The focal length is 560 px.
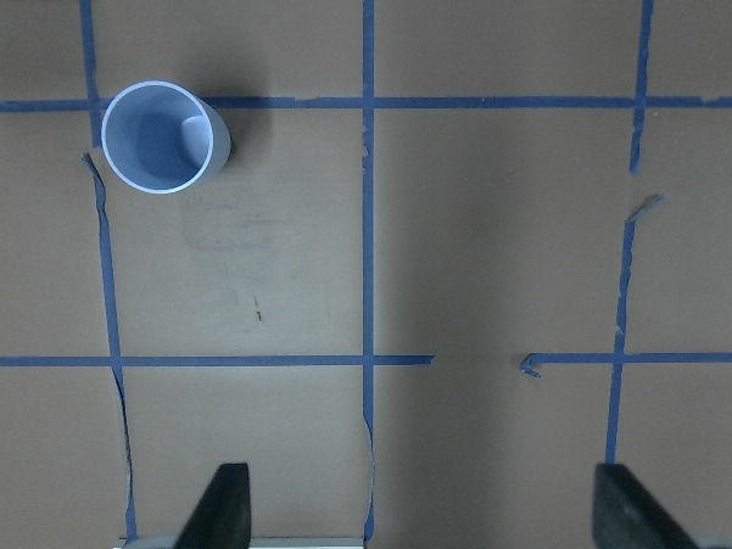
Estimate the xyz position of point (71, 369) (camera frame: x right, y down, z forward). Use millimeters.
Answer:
(-283, 91, 545)

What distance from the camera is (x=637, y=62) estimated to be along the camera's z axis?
1.603ft

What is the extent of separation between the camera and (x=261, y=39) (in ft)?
1.60

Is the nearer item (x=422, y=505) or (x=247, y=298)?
(x=247, y=298)

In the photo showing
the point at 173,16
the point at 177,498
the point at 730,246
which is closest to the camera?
the point at 173,16

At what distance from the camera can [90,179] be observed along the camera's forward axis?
1.677 feet

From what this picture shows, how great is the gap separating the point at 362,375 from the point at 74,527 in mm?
336

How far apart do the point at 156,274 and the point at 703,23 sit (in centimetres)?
53.4

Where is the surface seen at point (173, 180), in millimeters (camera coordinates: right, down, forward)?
(-159, -78, 469)

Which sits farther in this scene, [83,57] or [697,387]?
[697,387]

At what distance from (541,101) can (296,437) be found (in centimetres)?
39.0

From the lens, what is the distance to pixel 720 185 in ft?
1.67

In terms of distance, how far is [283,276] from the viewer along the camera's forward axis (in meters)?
0.53

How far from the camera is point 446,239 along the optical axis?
51.9cm

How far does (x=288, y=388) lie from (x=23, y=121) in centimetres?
33.8

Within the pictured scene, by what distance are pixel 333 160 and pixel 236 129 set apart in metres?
0.09

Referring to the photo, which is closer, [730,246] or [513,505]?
[730,246]

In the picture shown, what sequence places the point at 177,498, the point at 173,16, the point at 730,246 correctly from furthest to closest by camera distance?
the point at 177,498 → the point at 730,246 → the point at 173,16

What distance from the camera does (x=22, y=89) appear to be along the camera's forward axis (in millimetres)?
496

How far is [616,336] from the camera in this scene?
1.760 ft

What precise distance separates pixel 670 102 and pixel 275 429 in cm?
47.3

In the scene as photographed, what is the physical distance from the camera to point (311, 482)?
1.862ft

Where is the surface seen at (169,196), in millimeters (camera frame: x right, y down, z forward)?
(-177, -71, 514)
